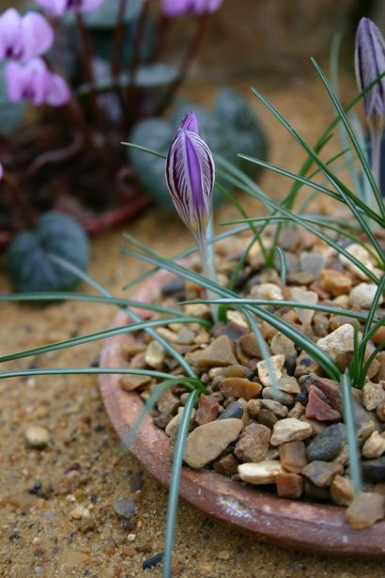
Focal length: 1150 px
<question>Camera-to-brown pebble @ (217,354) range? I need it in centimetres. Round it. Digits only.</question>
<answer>42</answer>
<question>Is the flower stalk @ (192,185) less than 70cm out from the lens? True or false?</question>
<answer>True.</answer>
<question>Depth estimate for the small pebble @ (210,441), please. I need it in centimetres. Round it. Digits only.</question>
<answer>39</answer>
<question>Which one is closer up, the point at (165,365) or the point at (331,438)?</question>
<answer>point at (331,438)</answer>
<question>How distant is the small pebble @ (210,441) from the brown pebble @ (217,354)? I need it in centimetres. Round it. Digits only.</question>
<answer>4</answer>
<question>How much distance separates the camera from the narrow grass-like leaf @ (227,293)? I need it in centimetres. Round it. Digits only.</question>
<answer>41</answer>
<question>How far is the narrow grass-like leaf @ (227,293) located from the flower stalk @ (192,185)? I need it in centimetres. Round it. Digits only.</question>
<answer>5</answer>
